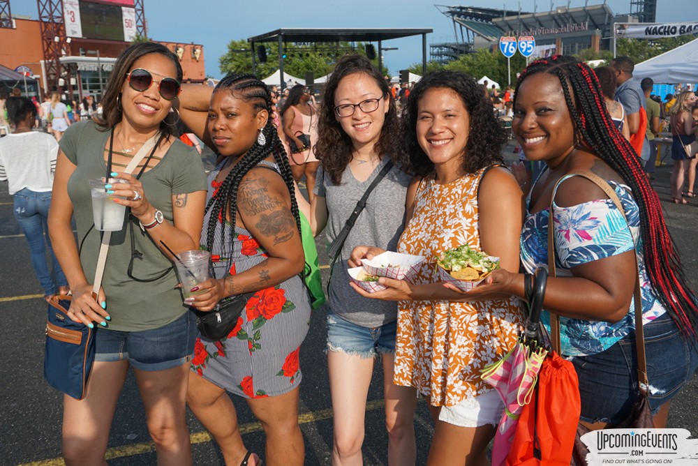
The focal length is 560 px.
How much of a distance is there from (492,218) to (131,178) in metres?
1.30

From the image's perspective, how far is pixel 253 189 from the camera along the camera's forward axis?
2316 mm

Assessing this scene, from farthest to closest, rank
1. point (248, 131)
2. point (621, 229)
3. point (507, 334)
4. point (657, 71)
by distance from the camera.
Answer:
point (657, 71)
point (248, 131)
point (507, 334)
point (621, 229)

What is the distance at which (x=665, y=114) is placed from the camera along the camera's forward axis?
18.2 m

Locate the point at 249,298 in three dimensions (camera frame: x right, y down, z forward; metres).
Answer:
(-0.43, 0.28, 2.39)

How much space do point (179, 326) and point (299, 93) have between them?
23.9 ft

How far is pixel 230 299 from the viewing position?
229cm

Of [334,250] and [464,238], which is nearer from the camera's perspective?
[464,238]

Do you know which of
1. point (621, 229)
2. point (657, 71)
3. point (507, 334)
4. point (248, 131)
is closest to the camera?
point (621, 229)

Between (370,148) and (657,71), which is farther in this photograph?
(657,71)

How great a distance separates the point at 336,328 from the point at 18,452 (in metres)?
2.05

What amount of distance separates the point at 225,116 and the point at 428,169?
36.5 inches

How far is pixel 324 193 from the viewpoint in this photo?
113 inches

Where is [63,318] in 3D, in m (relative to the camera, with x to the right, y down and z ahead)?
(-1.16, 0.35, 2.27)

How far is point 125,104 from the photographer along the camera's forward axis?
2301 millimetres

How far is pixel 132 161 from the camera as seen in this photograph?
2.20 meters

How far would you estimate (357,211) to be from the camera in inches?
102

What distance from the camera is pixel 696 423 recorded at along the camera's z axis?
3.28 m

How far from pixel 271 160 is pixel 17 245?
6.73 meters

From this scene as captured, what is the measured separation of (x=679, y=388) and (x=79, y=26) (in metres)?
65.1

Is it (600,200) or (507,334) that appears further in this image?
(507,334)

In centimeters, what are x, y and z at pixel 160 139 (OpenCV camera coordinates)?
(-79, -39, 232)

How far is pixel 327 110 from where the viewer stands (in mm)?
2865
